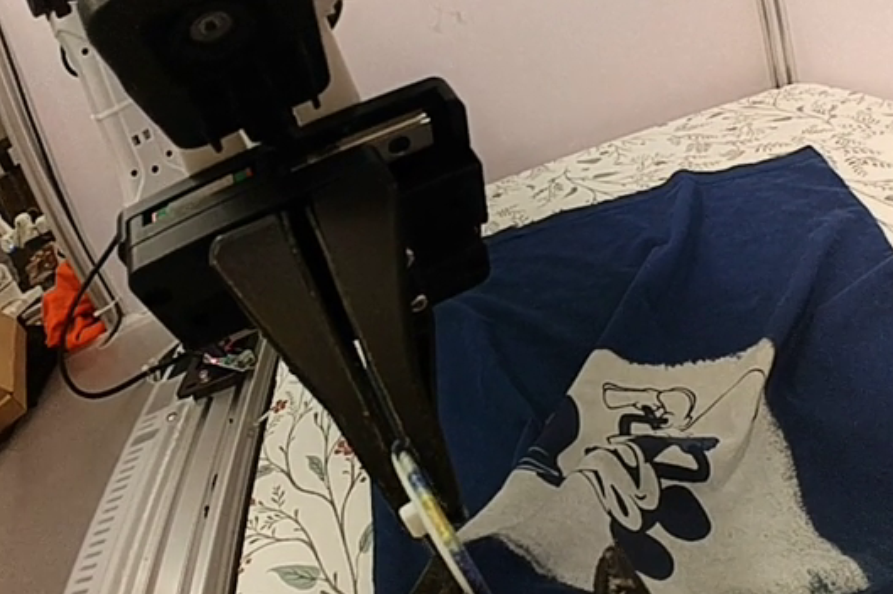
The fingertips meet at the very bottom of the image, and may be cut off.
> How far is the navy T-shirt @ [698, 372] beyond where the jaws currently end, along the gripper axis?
~17.6 centimetres.
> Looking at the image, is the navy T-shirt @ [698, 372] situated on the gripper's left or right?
Right.
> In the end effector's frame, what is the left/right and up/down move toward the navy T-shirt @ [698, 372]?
9.2 centimetres to the right / 7.9 centimetres down.
